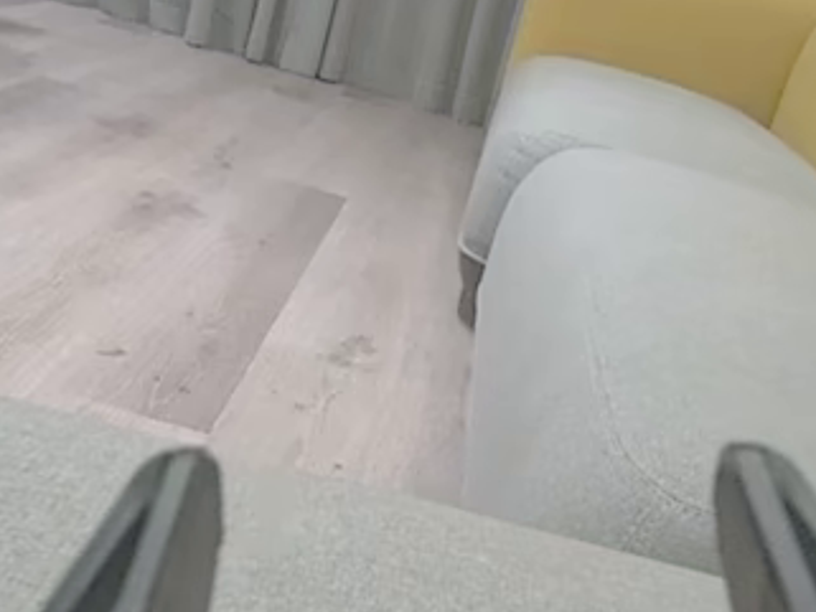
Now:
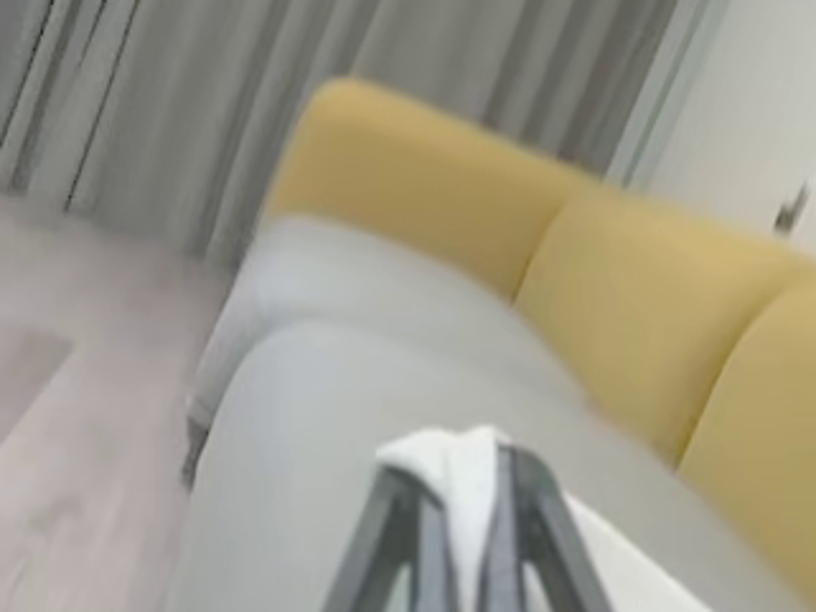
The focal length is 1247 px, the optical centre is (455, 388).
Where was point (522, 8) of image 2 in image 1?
out of view
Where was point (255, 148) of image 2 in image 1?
out of view
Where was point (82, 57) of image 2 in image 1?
out of view
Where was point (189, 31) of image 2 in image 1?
out of view
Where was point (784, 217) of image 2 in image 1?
out of view
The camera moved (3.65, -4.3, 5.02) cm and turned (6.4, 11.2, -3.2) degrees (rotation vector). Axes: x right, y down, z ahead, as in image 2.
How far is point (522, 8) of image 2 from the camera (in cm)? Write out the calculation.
In image 1: out of view, so can't triangulate
Depth: about 359.3 cm
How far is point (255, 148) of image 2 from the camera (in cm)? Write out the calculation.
In image 1: out of view, so can't triangulate
Depth: about 356.9 cm
